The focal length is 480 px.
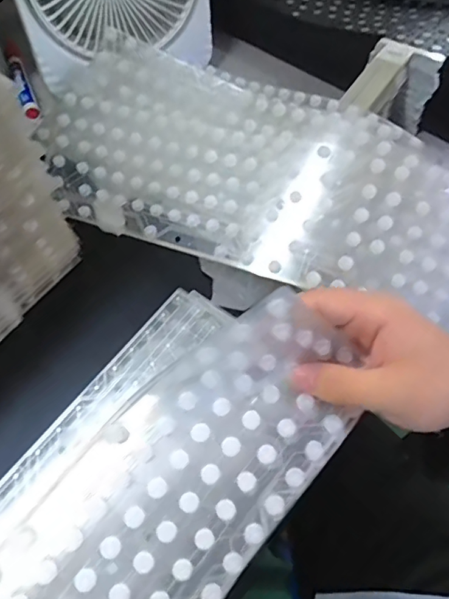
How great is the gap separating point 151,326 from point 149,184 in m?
0.131

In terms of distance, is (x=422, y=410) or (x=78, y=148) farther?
(x=78, y=148)

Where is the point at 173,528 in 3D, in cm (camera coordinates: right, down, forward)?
(-2.8, 12.7, 27.0)

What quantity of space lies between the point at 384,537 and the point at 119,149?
520 mm

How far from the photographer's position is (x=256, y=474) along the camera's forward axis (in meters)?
0.279

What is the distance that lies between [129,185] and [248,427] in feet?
0.842

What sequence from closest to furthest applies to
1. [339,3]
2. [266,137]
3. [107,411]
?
[107,411]
[266,137]
[339,3]

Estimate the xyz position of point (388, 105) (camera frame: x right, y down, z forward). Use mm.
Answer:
(175, -207, 509)

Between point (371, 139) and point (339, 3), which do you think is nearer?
point (371, 139)

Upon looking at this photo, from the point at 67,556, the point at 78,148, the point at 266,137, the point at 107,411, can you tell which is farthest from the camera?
the point at 78,148

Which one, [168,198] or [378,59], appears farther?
[378,59]

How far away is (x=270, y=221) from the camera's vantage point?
38.3 cm

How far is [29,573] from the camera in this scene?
0.259 m

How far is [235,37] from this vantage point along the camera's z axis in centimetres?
62.6

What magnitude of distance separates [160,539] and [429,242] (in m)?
0.276

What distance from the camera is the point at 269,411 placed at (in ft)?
0.935

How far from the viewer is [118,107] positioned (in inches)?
17.45

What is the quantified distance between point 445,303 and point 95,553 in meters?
0.297

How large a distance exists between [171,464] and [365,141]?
278 mm

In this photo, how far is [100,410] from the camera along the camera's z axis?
0.352 m

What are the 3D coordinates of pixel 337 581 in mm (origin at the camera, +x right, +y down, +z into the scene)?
(131, 326, 558)

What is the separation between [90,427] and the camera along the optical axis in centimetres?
34.6

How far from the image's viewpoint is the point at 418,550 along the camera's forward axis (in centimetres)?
55.3
